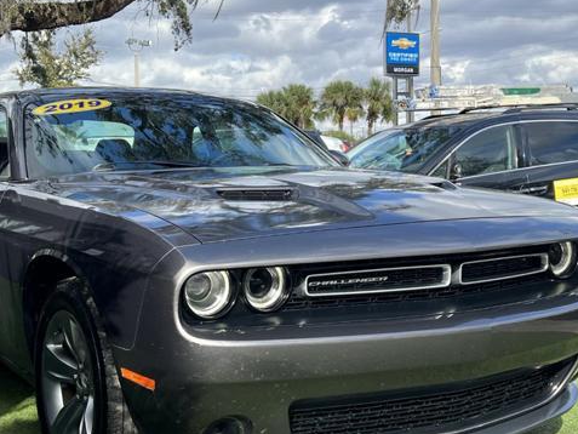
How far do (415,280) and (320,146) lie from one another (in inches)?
83.8

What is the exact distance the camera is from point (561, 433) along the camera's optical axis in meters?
3.51

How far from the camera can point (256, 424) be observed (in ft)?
7.64

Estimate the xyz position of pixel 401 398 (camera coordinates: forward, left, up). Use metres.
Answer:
(2.47, -0.35, -0.57)

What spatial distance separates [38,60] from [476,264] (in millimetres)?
15269

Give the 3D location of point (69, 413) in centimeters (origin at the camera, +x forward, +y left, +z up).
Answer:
(278, 79, -71)

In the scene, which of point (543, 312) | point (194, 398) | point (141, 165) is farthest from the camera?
point (141, 165)

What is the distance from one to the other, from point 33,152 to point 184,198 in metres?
1.10

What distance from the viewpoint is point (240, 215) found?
2521 mm

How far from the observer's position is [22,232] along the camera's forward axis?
3.02m

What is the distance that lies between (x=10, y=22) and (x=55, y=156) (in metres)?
9.31

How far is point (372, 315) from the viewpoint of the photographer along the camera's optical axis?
7.84 feet

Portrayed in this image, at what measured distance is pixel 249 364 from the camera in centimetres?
220

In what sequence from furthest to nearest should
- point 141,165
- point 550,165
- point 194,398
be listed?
point 550,165, point 141,165, point 194,398

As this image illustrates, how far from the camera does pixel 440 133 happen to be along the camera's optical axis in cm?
756

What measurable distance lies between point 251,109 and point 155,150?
3.22 feet

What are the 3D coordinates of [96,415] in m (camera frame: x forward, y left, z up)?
(2.53, 0.63, -0.65)

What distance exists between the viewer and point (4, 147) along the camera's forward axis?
3.72 metres

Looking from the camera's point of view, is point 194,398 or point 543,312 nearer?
point 194,398

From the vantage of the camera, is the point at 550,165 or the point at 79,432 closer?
the point at 79,432

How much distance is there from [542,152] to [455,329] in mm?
5914

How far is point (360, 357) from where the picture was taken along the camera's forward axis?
2.28 meters
